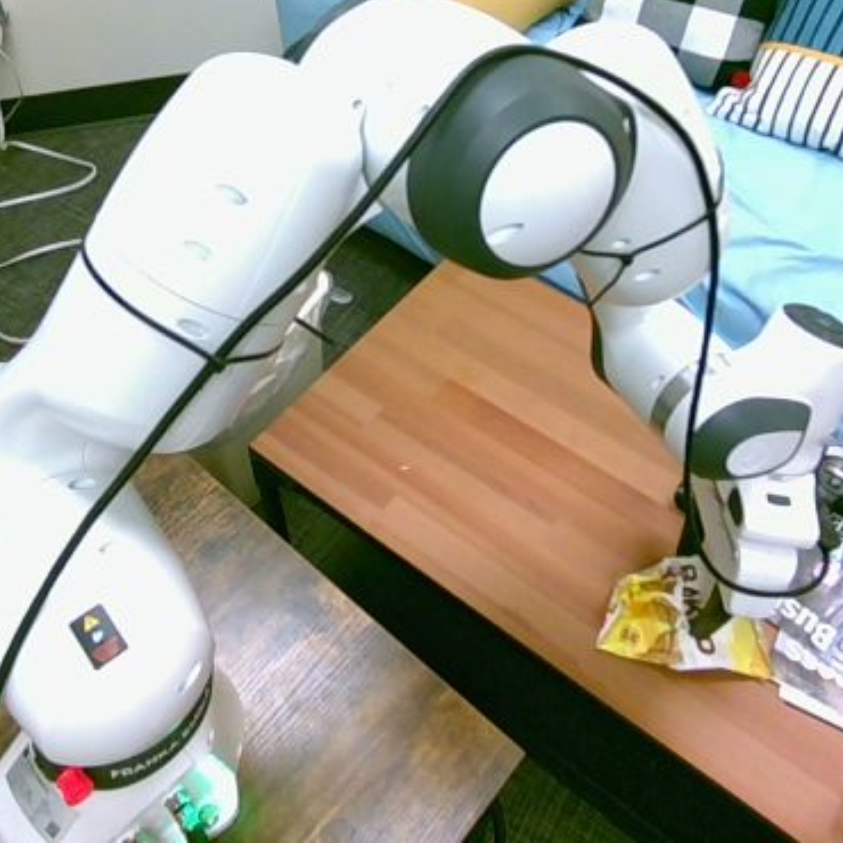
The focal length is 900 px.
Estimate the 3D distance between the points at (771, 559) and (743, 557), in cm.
2.2
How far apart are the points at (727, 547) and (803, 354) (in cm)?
20.5
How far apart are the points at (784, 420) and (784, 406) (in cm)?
1.1
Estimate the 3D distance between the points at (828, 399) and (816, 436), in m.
0.039
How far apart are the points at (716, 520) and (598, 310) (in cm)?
26.4
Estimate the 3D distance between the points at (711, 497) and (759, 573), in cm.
12.1
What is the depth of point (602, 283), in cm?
55.0
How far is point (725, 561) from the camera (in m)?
0.788
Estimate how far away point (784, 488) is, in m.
0.748
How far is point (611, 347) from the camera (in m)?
0.748
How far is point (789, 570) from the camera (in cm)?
73.4
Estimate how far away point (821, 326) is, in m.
0.691
